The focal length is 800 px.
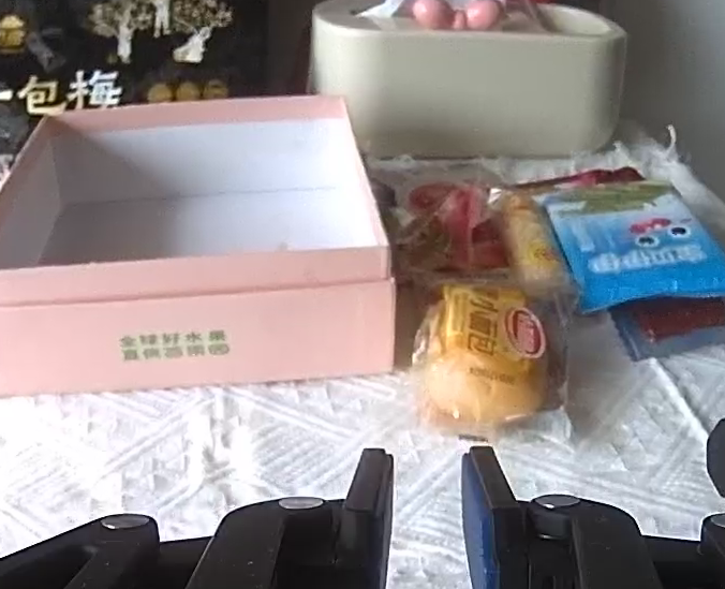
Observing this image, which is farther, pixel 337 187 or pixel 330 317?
pixel 337 187

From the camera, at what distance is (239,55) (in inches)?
21.53

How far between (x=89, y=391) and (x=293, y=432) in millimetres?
100

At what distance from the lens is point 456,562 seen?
28.5cm

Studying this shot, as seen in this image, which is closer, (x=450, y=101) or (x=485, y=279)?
(x=485, y=279)

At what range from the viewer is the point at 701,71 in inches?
44.39

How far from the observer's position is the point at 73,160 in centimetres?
49.8

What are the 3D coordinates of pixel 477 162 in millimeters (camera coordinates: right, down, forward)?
(85, -98, 587)

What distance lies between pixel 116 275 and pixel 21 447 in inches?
3.50

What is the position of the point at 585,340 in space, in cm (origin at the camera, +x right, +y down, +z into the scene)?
(11.5, 2.4, 40.6)

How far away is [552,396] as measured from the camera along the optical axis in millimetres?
359

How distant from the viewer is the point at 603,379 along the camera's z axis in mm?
378

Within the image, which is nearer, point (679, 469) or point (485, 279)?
point (679, 469)

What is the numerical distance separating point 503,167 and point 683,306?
216 mm

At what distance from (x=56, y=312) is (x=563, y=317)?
24.2cm

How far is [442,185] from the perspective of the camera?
524 mm

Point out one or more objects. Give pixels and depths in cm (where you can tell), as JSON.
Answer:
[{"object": "yellow bread pack", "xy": [486, 358], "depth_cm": 33.3}, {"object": "empty pink box", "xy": [191, 251]}, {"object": "black snack bag", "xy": [116, 47], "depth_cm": 53.4}, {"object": "beige tissue box", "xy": [470, 79], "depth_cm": 55.7}, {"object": "blue pack", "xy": [641, 246], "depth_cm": 42.0}]

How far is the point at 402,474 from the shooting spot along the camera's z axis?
0.326m
